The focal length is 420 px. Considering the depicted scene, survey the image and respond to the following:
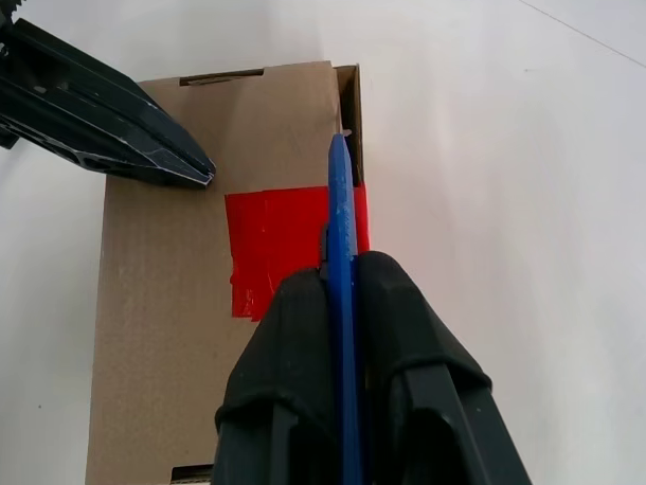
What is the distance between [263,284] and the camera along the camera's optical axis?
0.133 meters

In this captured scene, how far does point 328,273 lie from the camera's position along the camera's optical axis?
0.083 meters

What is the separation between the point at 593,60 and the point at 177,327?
0.941ft

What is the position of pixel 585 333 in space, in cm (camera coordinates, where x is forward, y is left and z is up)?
(21.2, -13.3, -4.6)

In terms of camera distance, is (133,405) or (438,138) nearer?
(133,405)

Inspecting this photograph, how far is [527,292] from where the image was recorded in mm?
218

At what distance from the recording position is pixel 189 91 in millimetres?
158

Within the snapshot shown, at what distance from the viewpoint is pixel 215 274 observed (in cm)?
13.5

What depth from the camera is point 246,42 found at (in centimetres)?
27.3

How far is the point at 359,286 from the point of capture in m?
0.080

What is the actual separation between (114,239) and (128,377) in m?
0.046

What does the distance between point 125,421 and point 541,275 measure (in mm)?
203

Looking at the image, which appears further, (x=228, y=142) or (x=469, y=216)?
(x=469, y=216)

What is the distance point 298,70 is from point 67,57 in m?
0.077

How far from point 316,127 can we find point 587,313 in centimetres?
17.2

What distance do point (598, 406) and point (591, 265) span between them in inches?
2.79

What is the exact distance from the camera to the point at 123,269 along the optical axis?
137mm

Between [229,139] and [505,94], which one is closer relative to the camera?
[229,139]

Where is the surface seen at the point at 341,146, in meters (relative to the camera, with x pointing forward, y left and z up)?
(0.109, -0.005, 0.025)

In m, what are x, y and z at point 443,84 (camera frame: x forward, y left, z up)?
(0.256, -0.074, 0.098)

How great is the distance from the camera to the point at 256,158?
14.8 cm
